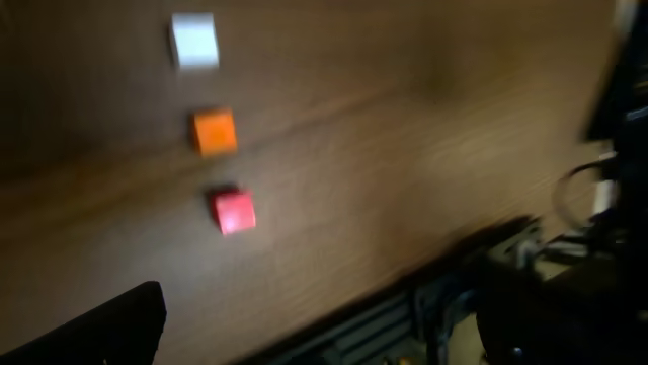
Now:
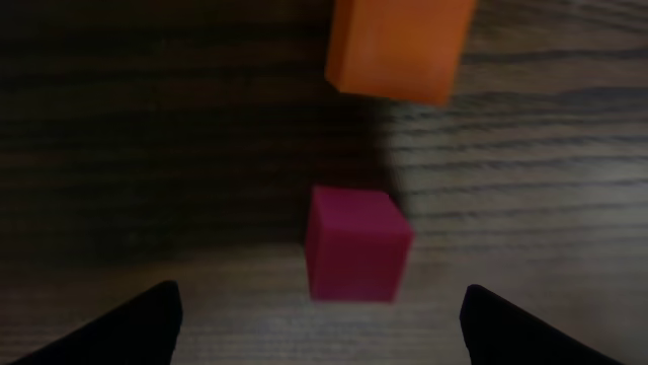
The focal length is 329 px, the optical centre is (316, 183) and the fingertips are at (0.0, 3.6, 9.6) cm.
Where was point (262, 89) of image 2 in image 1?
[175, 166]
